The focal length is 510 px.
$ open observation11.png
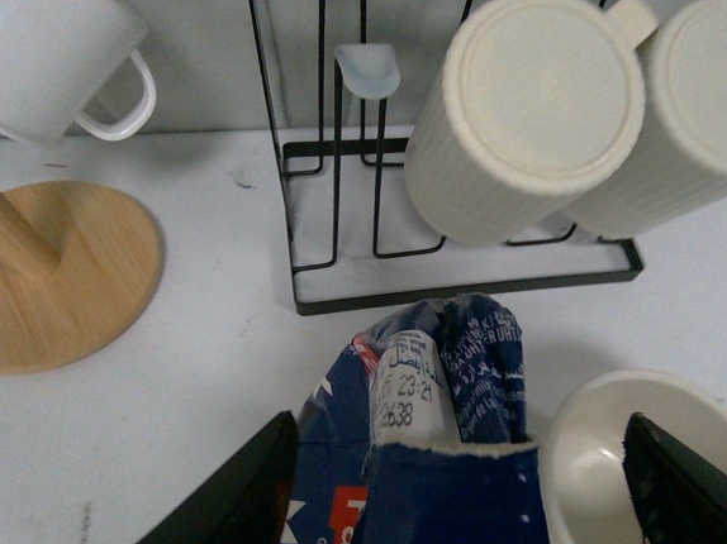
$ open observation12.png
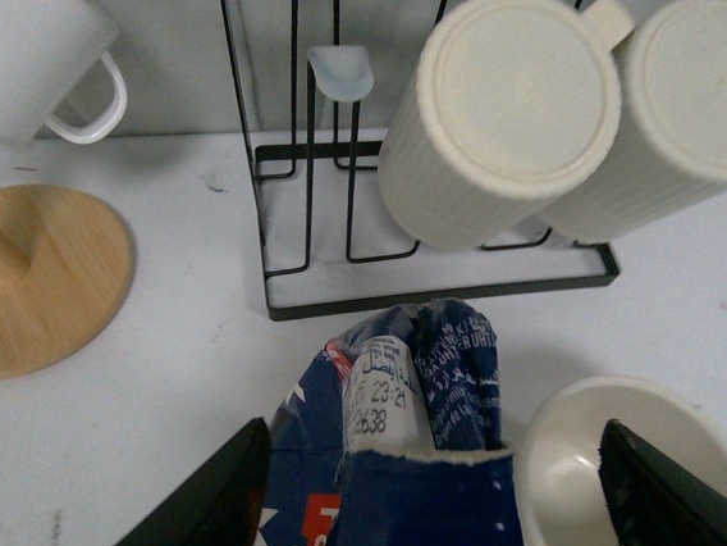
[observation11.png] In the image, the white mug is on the right.
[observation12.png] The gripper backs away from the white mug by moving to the left.
